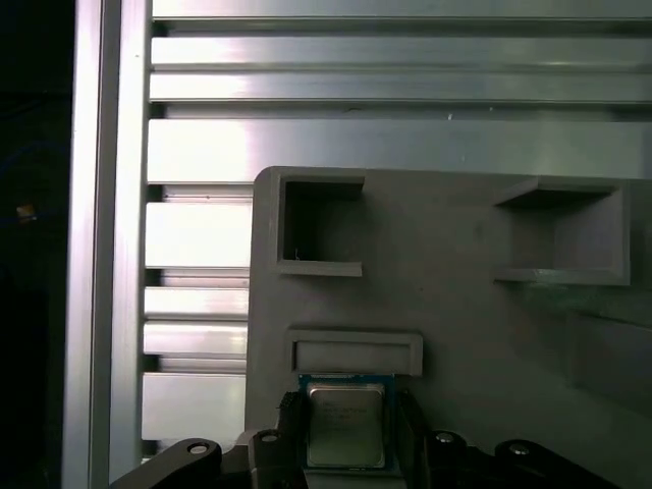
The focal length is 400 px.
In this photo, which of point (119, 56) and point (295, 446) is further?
point (119, 56)

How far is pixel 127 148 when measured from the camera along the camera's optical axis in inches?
7.52

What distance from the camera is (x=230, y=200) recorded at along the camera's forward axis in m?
0.19

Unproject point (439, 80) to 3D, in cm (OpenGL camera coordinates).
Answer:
(5.3, 8.0, -18.9)

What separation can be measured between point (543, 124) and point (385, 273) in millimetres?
102

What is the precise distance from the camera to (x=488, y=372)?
0.582 ft

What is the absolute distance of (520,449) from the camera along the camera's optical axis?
0.10 metres

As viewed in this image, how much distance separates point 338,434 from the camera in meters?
0.15

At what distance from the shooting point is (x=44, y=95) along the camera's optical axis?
1049 mm

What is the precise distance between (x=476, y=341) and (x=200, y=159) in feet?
0.50

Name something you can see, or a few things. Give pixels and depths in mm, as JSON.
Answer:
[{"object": "low raised block", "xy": [354, 350], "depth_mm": 170}, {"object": "cpu", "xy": [345, 420], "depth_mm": 149}, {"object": "grey fixture plate", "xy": [459, 295], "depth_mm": 179}]

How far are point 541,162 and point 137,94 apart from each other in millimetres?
194

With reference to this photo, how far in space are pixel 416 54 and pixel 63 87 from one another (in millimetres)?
1188

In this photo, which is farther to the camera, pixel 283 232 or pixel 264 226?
pixel 264 226

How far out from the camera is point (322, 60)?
191mm

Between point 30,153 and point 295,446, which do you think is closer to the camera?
point 295,446

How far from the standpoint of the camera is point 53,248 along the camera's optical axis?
1.06 meters

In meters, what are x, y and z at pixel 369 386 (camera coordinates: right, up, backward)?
(0.016, -0.052, -0.152)
